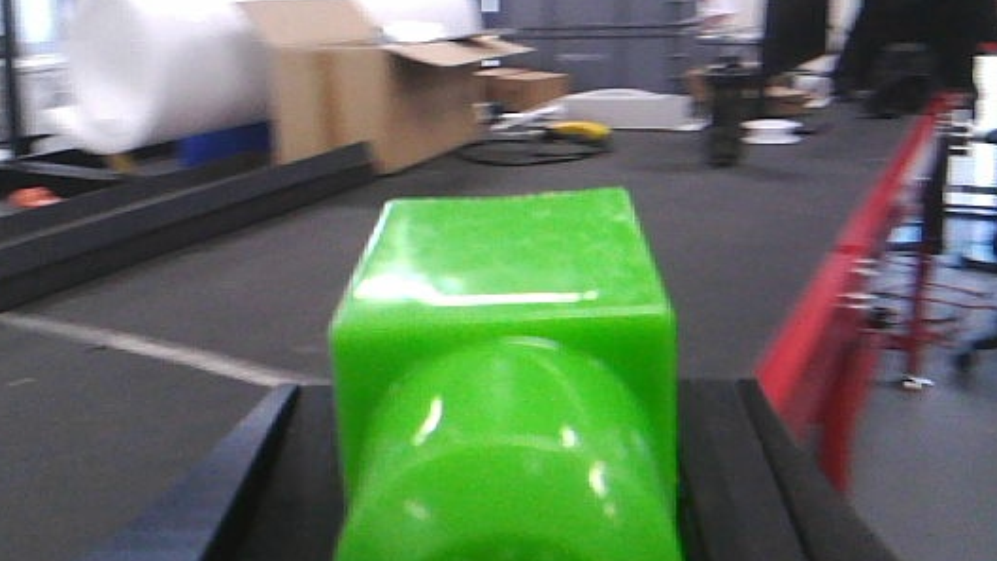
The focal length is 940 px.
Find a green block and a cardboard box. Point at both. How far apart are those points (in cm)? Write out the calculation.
Green block: pixel (506, 371), depth ≈ 9.1 cm
Cardboard box: pixel (363, 78), depth ≈ 172.6 cm
Offset across the image ≈ 31.6 cm
Depth offset = 172.6 - 9.1 = 163.5 cm
Straight-line distance = √(offset across the image² + depth offset²) = √(31.6² + 163.5²) = 166.5 cm
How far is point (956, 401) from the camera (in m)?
2.915
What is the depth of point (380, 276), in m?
0.106
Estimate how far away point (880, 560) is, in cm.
8.9
